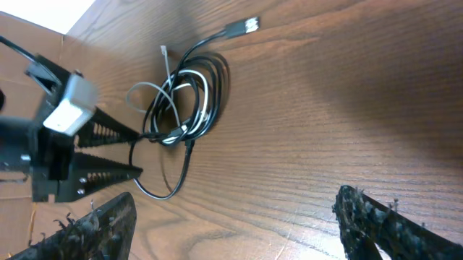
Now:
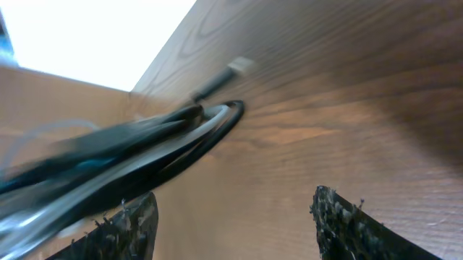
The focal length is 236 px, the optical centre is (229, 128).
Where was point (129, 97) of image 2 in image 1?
[63, 40]
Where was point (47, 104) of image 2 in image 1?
out of view
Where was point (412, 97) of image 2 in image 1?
[270, 45]
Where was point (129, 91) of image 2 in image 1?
[64, 33]
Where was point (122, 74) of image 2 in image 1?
[56, 12]
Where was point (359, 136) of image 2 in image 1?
[242, 70]
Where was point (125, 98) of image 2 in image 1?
[59, 40]
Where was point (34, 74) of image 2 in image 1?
out of view
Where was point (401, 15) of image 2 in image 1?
out of view
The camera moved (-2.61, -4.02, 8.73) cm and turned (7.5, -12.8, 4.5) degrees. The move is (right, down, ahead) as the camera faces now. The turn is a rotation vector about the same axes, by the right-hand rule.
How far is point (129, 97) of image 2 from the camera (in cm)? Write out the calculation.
Match in image 1: (63, 40)
Lens distortion: small
With the camera's turn undone = (63, 40) rotated by (-7.5, 12.8, -4.5) degrees = (132, 91)
Parallax in y = 91 - 97 = -6 px, too small to triangulate
Estimated depth ~ 92.9 cm
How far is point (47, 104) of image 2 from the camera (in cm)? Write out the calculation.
Match in image 1: out of view, so can't triangulate
Estimated depth ~ 78.6 cm
